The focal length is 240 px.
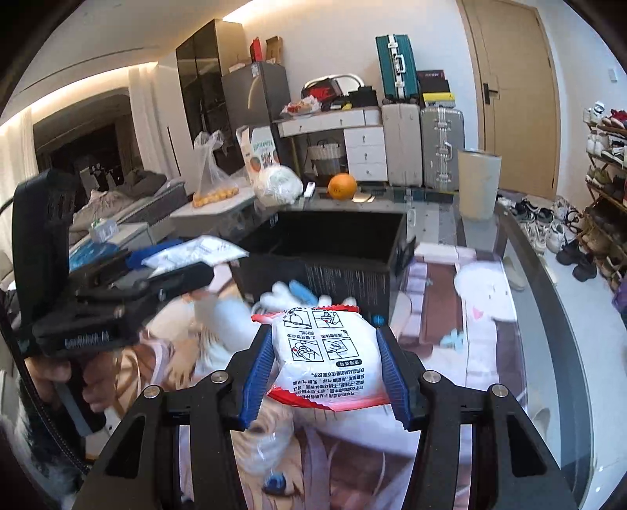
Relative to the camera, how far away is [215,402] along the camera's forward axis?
0.06m

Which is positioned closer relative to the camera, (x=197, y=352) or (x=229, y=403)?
(x=229, y=403)

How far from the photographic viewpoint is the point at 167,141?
248.7 centimetres

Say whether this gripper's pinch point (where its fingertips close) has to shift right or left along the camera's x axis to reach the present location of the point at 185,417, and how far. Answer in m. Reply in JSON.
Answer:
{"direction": "left", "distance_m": 0.049}

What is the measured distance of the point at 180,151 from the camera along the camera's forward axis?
2573mm

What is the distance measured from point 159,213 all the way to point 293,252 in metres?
1.75

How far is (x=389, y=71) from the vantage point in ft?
4.36

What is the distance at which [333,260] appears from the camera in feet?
1.08

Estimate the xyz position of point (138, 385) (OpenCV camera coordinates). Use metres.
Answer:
(-0.209, 0.127, 0.187)

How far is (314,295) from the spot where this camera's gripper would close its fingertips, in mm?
89

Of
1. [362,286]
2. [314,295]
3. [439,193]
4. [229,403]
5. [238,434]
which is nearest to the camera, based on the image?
[229,403]

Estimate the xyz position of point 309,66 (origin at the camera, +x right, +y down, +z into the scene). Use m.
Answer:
(-0.164, -2.137, 1.817)

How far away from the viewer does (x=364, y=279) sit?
0.19 m

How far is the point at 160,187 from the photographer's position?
1.58 m

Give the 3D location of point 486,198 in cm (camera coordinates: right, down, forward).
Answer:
(28.3, -12.9, 33.9)

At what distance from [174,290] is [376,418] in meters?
0.16

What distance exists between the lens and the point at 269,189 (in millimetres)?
555

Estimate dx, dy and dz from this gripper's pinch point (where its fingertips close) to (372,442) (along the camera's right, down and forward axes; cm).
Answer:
(3.2, 8.3, 0.7)

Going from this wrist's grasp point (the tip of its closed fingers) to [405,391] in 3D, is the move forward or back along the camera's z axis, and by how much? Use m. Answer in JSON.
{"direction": "back", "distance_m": 0.057}

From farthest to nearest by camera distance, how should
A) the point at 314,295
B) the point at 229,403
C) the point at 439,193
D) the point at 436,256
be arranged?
1. the point at 439,193
2. the point at 436,256
3. the point at 314,295
4. the point at 229,403

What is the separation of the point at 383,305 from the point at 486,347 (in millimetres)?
110

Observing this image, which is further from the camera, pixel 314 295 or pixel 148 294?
pixel 314 295

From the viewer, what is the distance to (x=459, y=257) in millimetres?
299

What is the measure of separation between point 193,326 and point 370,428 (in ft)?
0.76

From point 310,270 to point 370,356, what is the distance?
118 mm

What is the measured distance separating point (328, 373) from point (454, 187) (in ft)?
6.54

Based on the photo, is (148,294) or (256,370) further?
(148,294)
